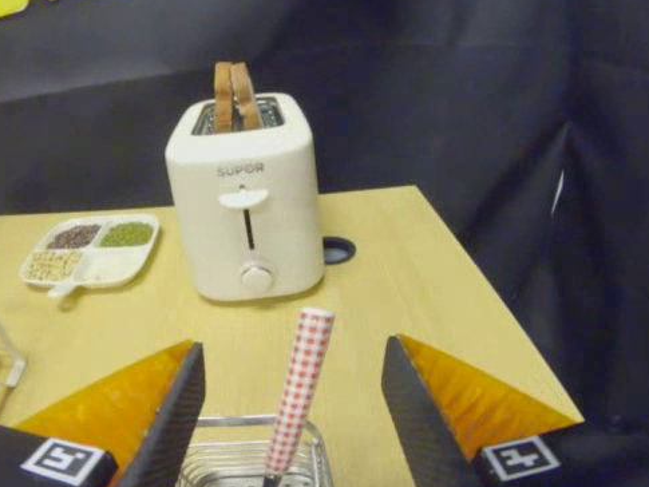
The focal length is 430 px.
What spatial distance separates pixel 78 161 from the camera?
62.5 cm

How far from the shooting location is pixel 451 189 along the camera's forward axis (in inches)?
30.45

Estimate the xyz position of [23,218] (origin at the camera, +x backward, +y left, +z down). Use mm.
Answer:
(-550, 463, -26)

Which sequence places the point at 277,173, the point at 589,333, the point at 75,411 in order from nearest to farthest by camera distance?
the point at 75,411 < the point at 277,173 < the point at 589,333

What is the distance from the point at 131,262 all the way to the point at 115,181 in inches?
12.05

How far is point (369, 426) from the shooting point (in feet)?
0.88

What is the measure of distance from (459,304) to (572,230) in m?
0.55

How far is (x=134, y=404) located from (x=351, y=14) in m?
0.66

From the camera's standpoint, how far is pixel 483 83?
0.67 m

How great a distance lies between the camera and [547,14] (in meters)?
0.59

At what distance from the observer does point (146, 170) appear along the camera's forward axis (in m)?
0.66

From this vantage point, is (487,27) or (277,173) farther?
(487,27)

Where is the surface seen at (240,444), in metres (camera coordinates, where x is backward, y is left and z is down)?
(-0.240, 0.049, 0.148)

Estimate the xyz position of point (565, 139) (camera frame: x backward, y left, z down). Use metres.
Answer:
(-0.742, -0.487, -0.216)

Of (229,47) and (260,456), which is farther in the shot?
(229,47)

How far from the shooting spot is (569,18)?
0.59m

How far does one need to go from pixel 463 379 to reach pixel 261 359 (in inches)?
8.98

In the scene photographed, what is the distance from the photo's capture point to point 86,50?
533 mm

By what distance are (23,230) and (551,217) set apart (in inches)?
38.77

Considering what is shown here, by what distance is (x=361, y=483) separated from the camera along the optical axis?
8.77 inches

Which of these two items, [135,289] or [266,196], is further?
[135,289]

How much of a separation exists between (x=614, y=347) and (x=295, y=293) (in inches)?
25.73

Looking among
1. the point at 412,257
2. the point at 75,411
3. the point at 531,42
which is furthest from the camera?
the point at 531,42
